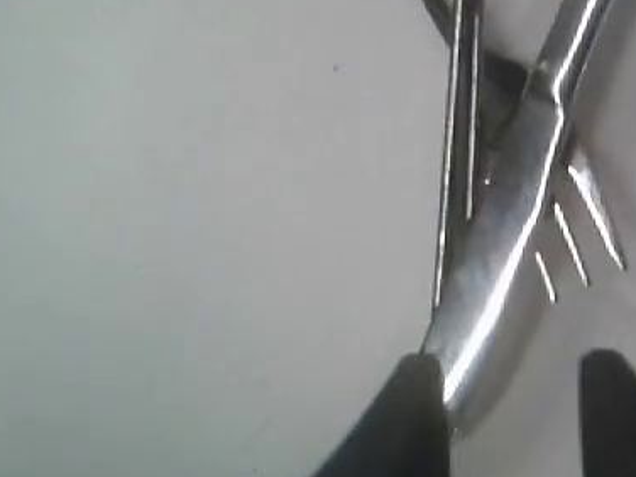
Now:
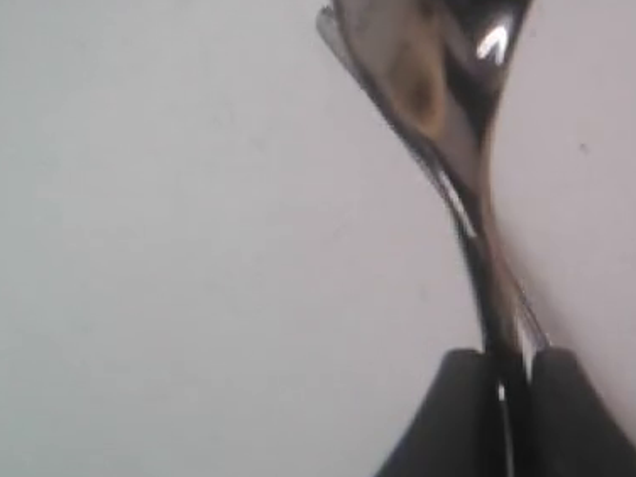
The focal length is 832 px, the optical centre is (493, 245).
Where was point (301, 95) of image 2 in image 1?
out of view
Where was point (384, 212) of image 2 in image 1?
out of view
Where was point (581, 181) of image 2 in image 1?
out of view
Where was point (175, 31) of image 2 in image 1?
out of view
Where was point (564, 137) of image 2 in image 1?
out of view
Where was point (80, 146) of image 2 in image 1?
out of view
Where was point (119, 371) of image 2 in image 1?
out of view
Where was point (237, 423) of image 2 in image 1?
out of view
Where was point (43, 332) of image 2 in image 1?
out of view
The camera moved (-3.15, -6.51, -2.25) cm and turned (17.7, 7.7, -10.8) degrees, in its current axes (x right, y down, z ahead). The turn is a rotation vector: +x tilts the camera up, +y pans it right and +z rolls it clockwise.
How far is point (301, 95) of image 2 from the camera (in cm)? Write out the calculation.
Same point in image 1: out of view, so can't triangulate
Depth by eye ≈ 22.0 cm
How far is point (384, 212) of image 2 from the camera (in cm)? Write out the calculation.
Same point in image 1: out of view, so can't triangulate
Depth by eye ≈ 21.7 cm
